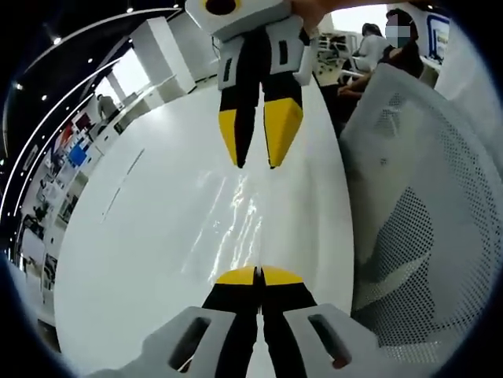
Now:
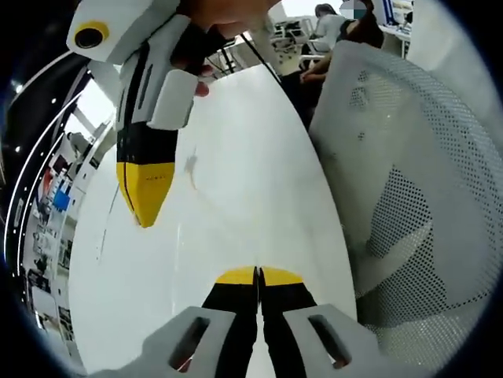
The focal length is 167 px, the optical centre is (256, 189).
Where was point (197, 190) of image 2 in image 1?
[223, 174]
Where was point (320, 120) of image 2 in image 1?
[350, 134]
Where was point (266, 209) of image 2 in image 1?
[286, 204]
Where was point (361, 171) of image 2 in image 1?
[380, 187]
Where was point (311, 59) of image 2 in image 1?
[351, 76]
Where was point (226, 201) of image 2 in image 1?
[249, 189]
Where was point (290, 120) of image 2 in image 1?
[323, 128]
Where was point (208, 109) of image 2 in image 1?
hidden
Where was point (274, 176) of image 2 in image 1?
[299, 176]
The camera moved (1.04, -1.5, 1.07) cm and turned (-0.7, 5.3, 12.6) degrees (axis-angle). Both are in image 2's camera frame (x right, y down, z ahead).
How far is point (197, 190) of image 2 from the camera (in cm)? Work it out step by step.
In image 1: (223, 174)
Lens distortion: small
With the camera's turn undone = (223, 174) rotated by (0.7, -5.3, -12.6) degrees = (204, 181)
Shift in y = 181 - 190 = -9 px, too small to triangulate
Depth ≈ 27.5 cm
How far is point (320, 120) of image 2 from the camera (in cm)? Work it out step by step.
In image 1: (350, 134)
Lens distortion: too large to triangulate
Depth ≈ 23.7 cm
